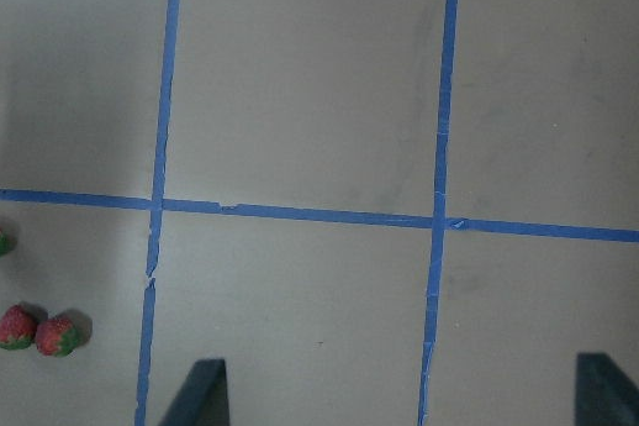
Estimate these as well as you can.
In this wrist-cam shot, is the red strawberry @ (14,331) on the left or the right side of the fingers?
It's left for the red strawberry @ (14,331).
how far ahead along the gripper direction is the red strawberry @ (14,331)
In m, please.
Looks like 0.301 meters.
